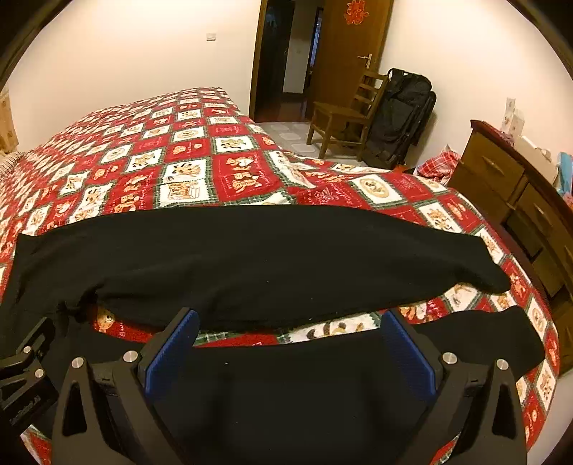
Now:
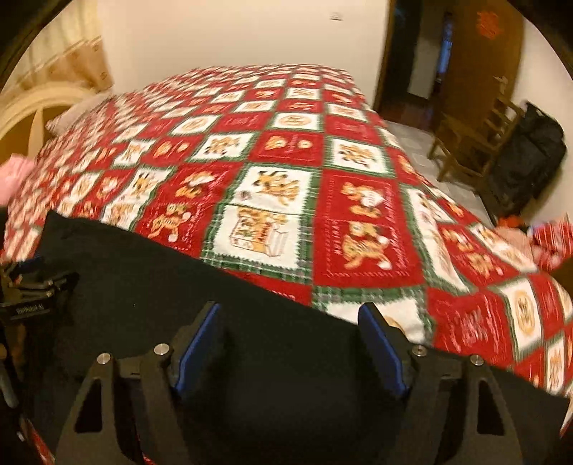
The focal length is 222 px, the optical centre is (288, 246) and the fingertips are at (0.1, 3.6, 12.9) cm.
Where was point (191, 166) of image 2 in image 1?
[127, 176]
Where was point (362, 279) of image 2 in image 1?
[247, 193]
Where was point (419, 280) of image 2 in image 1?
[280, 185]
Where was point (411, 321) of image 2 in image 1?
[280, 199]
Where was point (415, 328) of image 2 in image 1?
[283, 201]
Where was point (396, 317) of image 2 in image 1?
[270, 201]
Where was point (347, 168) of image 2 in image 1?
[227, 151]
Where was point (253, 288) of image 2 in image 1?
[189, 209]
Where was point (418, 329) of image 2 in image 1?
[284, 201]
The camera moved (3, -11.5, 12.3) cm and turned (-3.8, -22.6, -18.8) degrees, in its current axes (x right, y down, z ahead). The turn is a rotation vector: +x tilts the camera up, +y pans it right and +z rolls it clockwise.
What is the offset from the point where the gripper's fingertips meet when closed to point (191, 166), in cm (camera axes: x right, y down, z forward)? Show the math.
In image 1: (127, 176)
Lens distortion: too large to triangulate
Depth ≈ 26.0 cm
Right of the camera ≈ -12.8 cm
Down from the camera ≈ -10.5 cm
Offset = (right, down, depth) − fingertips = (-12.8, -10.5, 26.0) − (0.1, 3.6, 12.9) = (-12.9, -14.1, 13.1) cm
Between the fingers? no
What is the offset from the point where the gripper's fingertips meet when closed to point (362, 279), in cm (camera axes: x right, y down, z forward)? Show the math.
In image 1: (247, 193)
Lens distortion: small
Corrected for the turn = (247, 193) rotated by (3.8, 22.6, 18.8) degrees = (357, 180)
Shift in y = 180 − 279 = -99 px
Pixels from centre = 180 − 246 = -66 px
Depth = (focal length × move down − pixels from centre × move ahead) / shift = (222 × (-11.5) − (-66) × 12.3) / (-99) = (-2553 − (-811.8)) / (-99) = -1741.2 / (-99) = 17.6 cm
Right of the camera ≈ 6.2 cm
Down from the camera ≈ 2.8 cm
Offset = (right, down, depth) − fingertips = (6.2, 2.8, 17.6) − (0.1, 3.6, 12.9) = (6.1, -0.8, 4.7) cm
Between the fingers? no
